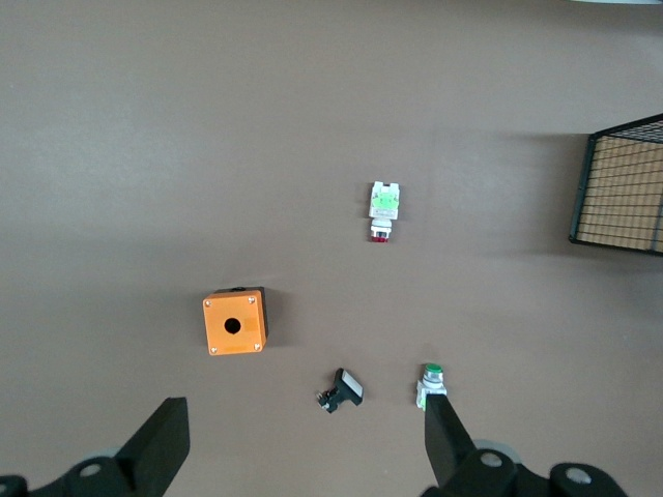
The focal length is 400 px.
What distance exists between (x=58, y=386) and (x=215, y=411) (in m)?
0.237

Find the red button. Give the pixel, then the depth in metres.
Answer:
(383, 210), 0.548 metres

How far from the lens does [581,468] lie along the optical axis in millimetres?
97

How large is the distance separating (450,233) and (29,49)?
0.630 metres

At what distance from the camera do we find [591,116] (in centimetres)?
56.3

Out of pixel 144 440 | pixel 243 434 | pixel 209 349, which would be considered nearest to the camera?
pixel 144 440

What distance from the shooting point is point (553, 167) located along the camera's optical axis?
0.571 m

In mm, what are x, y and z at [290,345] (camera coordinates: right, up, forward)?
(-65, -137, 595)

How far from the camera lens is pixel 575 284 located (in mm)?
592

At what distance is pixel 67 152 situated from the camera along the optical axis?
555 mm

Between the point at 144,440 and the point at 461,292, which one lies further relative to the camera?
the point at 461,292

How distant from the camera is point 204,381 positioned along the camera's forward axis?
0.599 m

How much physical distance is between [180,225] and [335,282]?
23.5cm

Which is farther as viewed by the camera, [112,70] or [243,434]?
[243,434]

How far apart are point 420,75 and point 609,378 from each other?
1.762 feet

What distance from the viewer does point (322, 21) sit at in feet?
1.778

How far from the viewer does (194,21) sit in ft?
1.765

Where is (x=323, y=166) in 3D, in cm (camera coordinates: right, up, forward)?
(-1.6, 12.2, 56.6)
